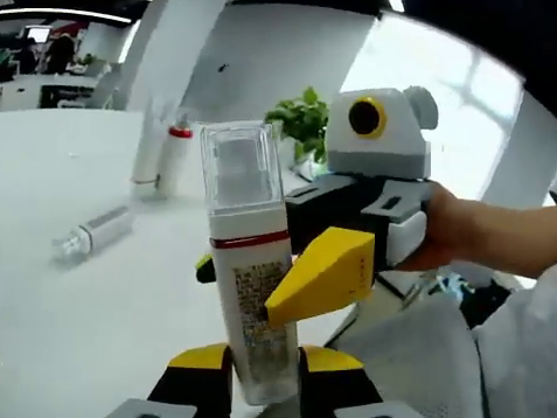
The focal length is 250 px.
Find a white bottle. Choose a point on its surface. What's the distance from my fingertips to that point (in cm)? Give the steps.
Where the fingertips would meet: pixel (262, 330), depth: about 12.4 cm
White bottle: pixel (251, 243), depth: about 8.3 cm
Forward = object depth - fingertip depth = 8.3 - 12.4 = -4.1 cm
Right of the fingertips: about -0.3 cm
Down from the fingertips: about -4.8 cm
Distance = sqrt(forward^2 + right^2 + down^2) = sqrt((-4.1)^2 + (-0.3)^2 + (-4.8)^2) = 6.3 cm
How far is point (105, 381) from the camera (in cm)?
14.4
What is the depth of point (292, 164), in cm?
104.7
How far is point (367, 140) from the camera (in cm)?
14.7
